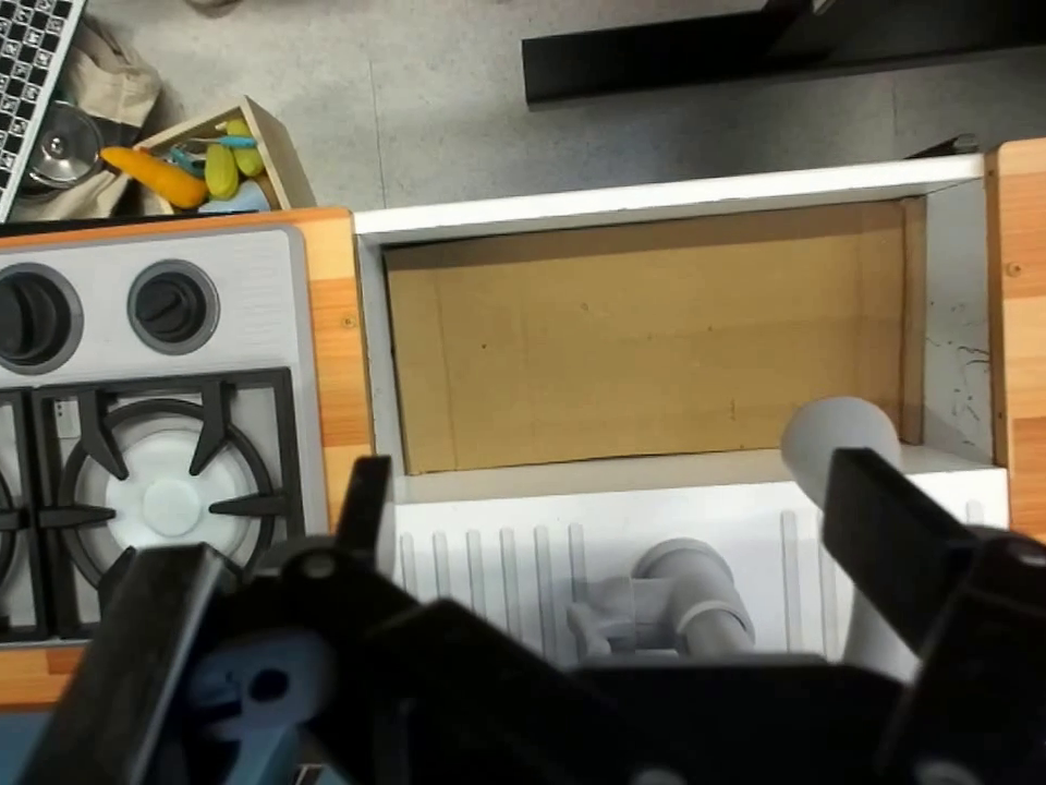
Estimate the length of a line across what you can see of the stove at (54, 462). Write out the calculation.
Physical size ≈ 21.9 cm
Edges: (34, 235), (70, 638)
Size in the image = √((70 − 34)² + (638 − 235)²) = 405 px
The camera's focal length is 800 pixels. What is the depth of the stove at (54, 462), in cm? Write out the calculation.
Distance = focal length × physical size ÷ size in the image = 800 × 21.9 ÷ 405 = 43.3 cm
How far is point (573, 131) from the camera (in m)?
0.972
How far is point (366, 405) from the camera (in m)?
0.435
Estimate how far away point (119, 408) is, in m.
0.415
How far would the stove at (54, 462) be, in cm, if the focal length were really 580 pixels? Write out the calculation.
Distance = focal length × physical size ÷ size in the image = 580 × 21.9 ÷ 405 = 31.4 cm
